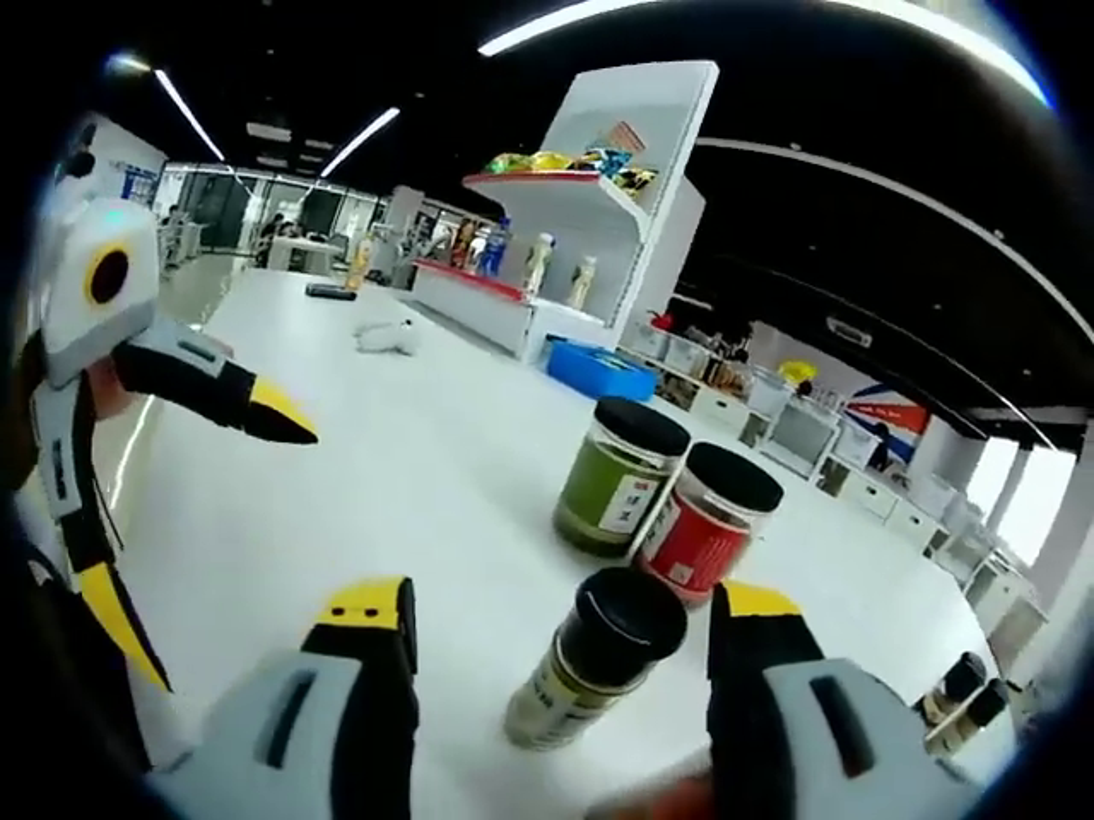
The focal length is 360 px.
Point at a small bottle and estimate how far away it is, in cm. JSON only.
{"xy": [583, 277], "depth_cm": 106.0}
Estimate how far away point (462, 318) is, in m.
1.066
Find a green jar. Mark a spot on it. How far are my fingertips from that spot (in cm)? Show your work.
Where the fingertips would meet: pixel (595, 558), depth ≈ 12.8 cm
Green jar: pixel (633, 448), depth ≈ 26.7 cm
Forward = object depth - fingertip depth = 26.7 - 12.8 = 13.9 cm
Right of the fingertips ≈ 4.0 cm
Down from the fingertips ≈ -2.7 cm
Straight-line distance = sqrt(forward^2 + right^2 + down^2) = sqrt(13.9^2 + 4.0^2 + (-2.7)^2) = 14.7 cm
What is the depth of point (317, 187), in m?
4.544
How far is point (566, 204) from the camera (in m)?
1.015
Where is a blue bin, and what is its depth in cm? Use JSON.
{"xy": [594, 371], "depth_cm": 81.5}
